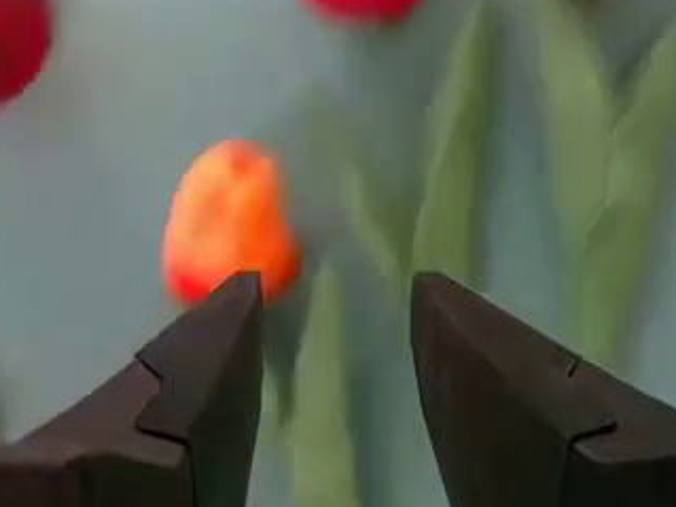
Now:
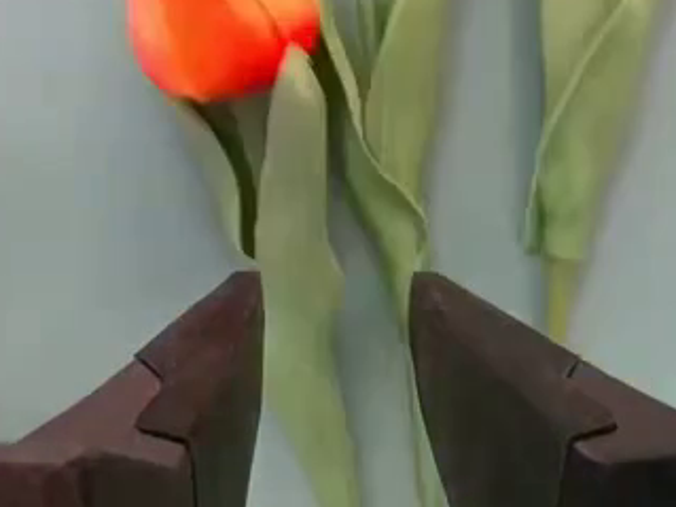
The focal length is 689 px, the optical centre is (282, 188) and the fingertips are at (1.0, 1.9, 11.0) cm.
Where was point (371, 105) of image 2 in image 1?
[409, 269]
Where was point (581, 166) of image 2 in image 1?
[599, 320]
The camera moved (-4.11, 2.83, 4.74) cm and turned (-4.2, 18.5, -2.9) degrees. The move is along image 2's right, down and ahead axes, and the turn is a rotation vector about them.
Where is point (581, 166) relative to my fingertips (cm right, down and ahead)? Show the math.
In image 1: (599, 320)
Lens distortion: small
With the camera's turn undone = (599, 320) rotated by (4.2, -18.5, 2.9) degrees = (350, 268)
Disparity in x = 350 - 581 = -231 px
Pixels from centre = 350 - 282 = 68 px
Depth = (focal length * move right - pixels from centre * move ahead) / disparity = (689 * (-4.11) - 68 * 4.74) / (-231) = (-2831.79 - 322.32) / (-231) = -3154.11 / (-231) = 13.7 cm
Right of the camera = (x - centre x) * depth / focal length = (581 - 282) * 13.7 / 689 = 5.9 cm
Down from the camera = (y - centre y) * depth / focal length = (166 - 188) * 13.7 / 689 = -0.4 cm
From the fingertips = (right, down, depth) - fingertips = (5.9, -0.4, 13.7) - (1.0, 1.9, 11.0) = (4.9, -2.3, 2.7) cm
If I closed now, would that point be between the fingertips? no
